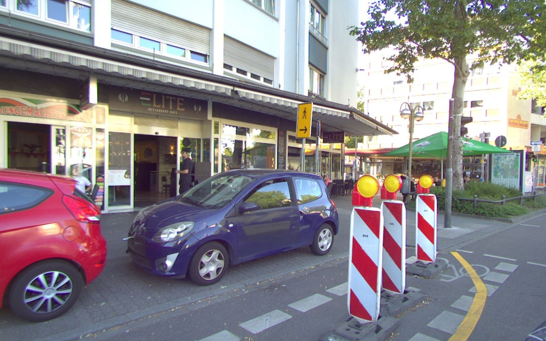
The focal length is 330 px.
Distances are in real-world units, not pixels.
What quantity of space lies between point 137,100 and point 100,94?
927 mm

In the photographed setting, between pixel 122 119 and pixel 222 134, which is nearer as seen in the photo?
pixel 122 119

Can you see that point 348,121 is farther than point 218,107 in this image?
Yes

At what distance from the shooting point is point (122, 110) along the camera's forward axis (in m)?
9.71

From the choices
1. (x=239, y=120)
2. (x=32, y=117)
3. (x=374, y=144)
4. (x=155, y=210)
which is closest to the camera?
(x=155, y=210)

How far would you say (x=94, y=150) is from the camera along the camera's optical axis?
28.3 feet

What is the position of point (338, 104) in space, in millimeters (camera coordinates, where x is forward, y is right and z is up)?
(11620, 2353, 2249)

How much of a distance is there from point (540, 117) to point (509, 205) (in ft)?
94.1

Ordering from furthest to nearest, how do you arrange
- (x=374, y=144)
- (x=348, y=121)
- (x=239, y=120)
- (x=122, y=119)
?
(x=374, y=144) → (x=348, y=121) → (x=239, y=120) → (x=122, y=119)

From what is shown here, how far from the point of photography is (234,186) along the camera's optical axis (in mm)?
4880

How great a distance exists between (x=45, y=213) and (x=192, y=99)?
302 inches

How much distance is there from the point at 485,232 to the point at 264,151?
883 centimetres

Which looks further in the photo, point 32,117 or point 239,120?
point 239,120

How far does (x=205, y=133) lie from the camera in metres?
11.2

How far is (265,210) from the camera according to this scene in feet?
16.0

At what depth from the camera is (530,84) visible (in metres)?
26.1

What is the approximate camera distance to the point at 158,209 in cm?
462

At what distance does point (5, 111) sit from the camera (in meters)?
7.45

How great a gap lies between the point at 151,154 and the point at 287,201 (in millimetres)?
14629

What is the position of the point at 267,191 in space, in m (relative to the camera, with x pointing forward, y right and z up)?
(6.76, -0.12, -0.43)

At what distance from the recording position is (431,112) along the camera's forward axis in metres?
31.7

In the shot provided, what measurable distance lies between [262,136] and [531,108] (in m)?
30.7

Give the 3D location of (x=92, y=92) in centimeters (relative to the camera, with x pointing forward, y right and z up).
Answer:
(856, -469, 196)
